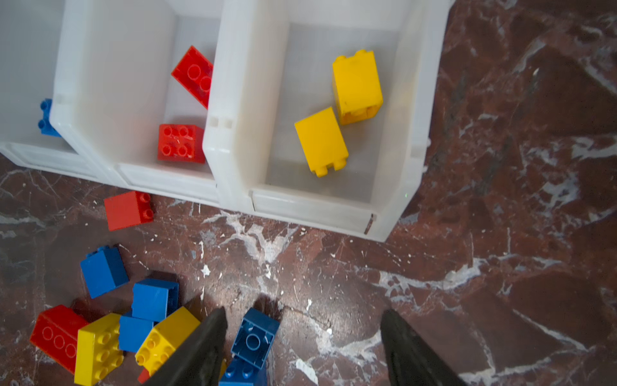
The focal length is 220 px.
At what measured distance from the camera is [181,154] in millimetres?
199

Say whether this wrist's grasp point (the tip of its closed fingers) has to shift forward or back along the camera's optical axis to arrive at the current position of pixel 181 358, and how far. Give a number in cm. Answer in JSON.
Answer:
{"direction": "back", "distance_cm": 2.8}

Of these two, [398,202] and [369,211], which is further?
[369,211]

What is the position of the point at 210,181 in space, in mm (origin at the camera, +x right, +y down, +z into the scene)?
(-72, -9, 174)

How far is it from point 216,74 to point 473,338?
0.277 metres

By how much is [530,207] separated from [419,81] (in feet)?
0.505

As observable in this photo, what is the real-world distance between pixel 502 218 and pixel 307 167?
170 mm

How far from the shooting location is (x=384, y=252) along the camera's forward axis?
0.196 metres

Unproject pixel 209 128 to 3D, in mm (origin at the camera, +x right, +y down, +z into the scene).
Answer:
(-57, -38, 137)

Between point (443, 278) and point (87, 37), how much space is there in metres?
0.325

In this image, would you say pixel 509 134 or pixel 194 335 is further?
pixel 509 134

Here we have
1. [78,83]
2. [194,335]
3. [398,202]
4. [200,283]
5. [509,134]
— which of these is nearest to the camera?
[194,335]

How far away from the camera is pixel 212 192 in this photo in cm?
17.8

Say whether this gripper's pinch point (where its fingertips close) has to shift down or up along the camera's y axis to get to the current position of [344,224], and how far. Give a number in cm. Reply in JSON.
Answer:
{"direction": "up", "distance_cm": 2.8}

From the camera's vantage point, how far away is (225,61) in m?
0.135

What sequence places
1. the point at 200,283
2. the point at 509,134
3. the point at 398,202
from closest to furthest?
the point at 398,202 → the point at 509,134 → the point at 200,283

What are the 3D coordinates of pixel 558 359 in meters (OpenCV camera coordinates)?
(0.208, 0.125, 0.175)

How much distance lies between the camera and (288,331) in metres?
0.209

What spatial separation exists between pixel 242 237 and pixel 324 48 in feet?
0.609

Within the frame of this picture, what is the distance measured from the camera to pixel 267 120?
18.8cm

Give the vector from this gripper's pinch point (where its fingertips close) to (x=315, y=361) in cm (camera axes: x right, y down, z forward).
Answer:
(1.5, 9.7, 11.0)

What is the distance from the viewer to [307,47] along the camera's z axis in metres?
0.204

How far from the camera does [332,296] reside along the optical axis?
203 millimetres

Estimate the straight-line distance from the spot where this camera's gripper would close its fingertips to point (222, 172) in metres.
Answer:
0.099

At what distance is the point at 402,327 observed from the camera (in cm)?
7.8

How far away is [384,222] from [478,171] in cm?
10.7

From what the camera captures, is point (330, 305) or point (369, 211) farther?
point (330, 305)
